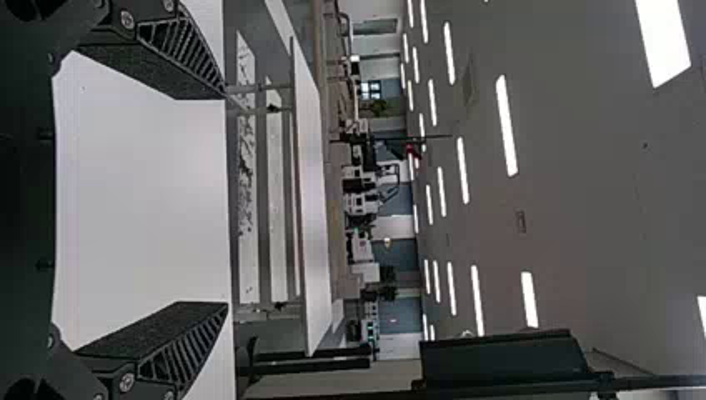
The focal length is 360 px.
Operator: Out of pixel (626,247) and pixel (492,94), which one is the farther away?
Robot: Pixel (492,94).
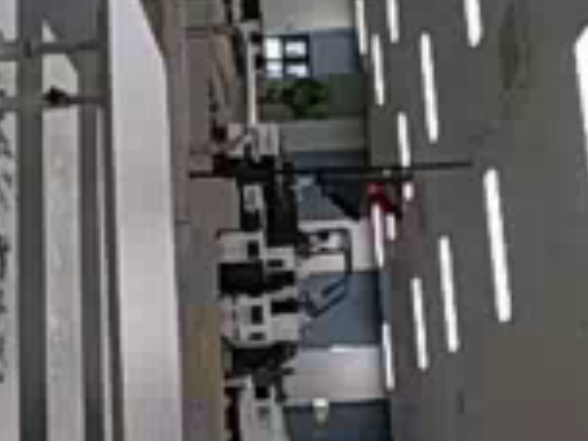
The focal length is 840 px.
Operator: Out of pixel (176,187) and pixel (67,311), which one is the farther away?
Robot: Pixel (176,187).
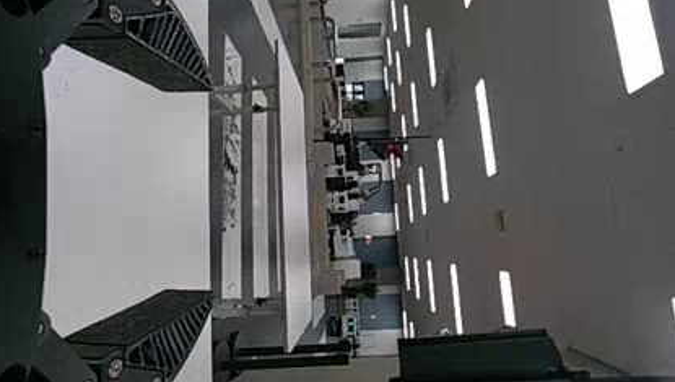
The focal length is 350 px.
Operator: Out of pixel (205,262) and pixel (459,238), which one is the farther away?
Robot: Pixel (459,238).
